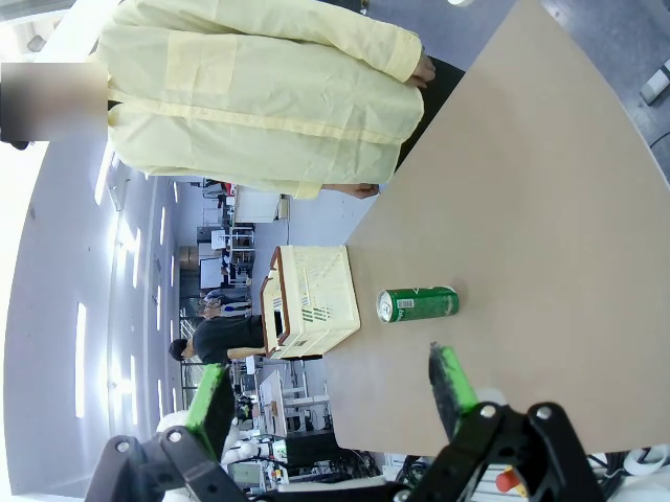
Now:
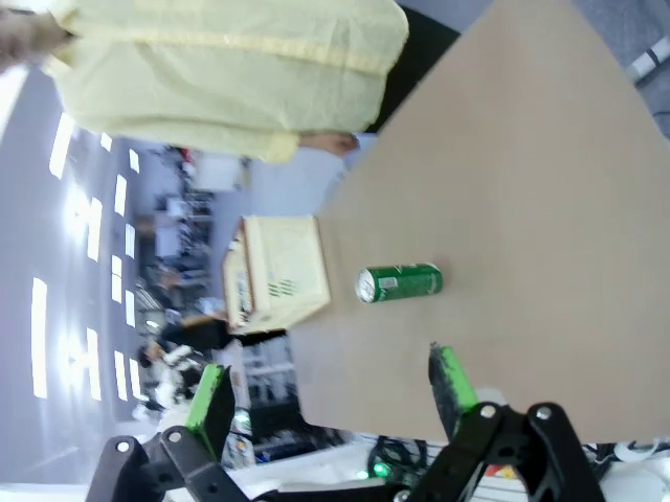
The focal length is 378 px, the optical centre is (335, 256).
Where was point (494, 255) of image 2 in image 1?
[503, 276]
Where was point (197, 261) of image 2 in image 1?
[239, 293]
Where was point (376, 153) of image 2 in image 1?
[396, 186]
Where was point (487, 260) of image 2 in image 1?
[497, 281]
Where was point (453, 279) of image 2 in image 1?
[468, 301]
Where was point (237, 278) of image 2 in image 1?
[274, 304]
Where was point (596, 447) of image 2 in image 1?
[606, 460]
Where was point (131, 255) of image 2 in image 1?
[173, 285]
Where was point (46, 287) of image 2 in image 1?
[86, 310]
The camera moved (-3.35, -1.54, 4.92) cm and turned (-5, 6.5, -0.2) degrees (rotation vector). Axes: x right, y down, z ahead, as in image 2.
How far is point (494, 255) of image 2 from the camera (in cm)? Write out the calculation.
Match in image 1: (503, 276)
Lens distortion: too large to triangulate
Depth by eye ≈ 48.6 cm
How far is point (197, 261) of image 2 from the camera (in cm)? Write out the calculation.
Match in image 1: (239, 293)
Lens distortion: too large to triangulate
Depth by eye ≈ 528.6 cm
